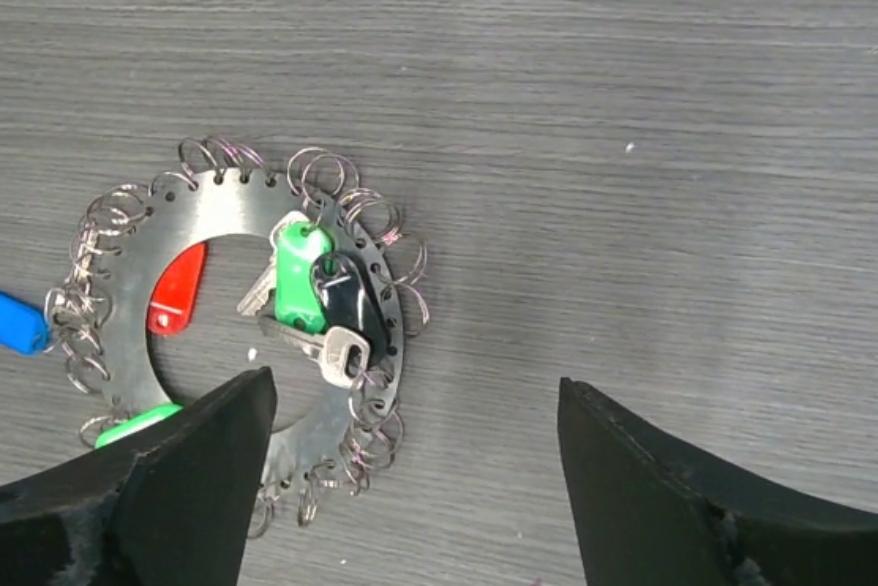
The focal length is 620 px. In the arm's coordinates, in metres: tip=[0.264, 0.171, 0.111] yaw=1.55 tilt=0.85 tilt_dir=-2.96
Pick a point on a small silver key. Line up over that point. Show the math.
Small silver key: at (338, 349)
Going straight down, the gripper lands at: (472, 352)
Gap right in the image ≈ -0.052 m
Gap up in the image ≈ 0.001 m
Image right, in the arm's axes = (cos(yaw), sin(yaw)) = (cos(1.55), sin(1.55)) = (0.021, 1.000)
Image up, in the arm's axes = (-sin(yaw), cos(yaw)) = (-1.000, 0.021)
Move = gap right * image right + gap up * image up = -0.052 * (0.021, 1.000) + 0.001 * (-1.000, 0.021) = (-0.002, -0.052) m
Target = tip + move = (0.264, 0.171) + (-0.002, -0.052) = (0.262, 0.119) m
Distance to move = sqrt((-0.002)^2 + (-0.052)^2) = 0.052 m
Lined up to begin with (within 0.02 m)? 0.052 >= 0.02, so no
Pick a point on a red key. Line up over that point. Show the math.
Red key: at (171, 307)
Going straight down, the gripper lands at: (472, 352)
Gap right in the image ≈ -0.128 m
Gap up in the image ≈ 0.016 m
Image right, in the arm's axes = (cos(yaw), sin(yaw)) = (cos(1.55), sin(1.55)) = (0.021, 1.000)
Image up, in the arm's axes = (-sin(yaw), cos(yaw)) = (-1.000, 0.021)
Move = gap right * image right + gap up * image up = -0.128 * (0.021, 1.000) + 0.016 * (-1.000, 0.021) = (-0.019, -0.128) m
Target = tip + move = (0.264, 0.171) + (-0.019, -0.128) = (0.245, 0.043) m
Distance to move = sqrt((-0.019)^2 + (-0.128)^2) = 0.129 m
Lined up to begin with (within 0.02 m)? 0.129 >= 0.02, so no
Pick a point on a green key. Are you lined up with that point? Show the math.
Green key: at (303, 240)
Going straight down, the gripper lands at: (472, 352)
Gap right in the image ≈ -0.065 m
Gap up in the image ≈ 0.044 m
Image right, in the arm's axes = (cos(yaw), sin(yaw)) = (cos(1.55), sin(1.55)) = (0.021, 1.000)
Image up, in the arm's axes = (-sin(yaw), cos(yaw)) = (-1.000, 0.021)
Move = gap right * image right + gap up * image up = -0.065 * (0.021, 1.000) + 0.044 * (-1.000, 0.021) = (-0.045, -0.064) m
Target = tip + move = (0.264, 0.171) + (-0.045, -0.064) = (0.219, 0.107) m
Distance to move = sqrt((-0.045)^2 + (-0.064)^2) = 0.078 m
Lined up (within 0.02 m)? 0.078 >= 0.02, so no
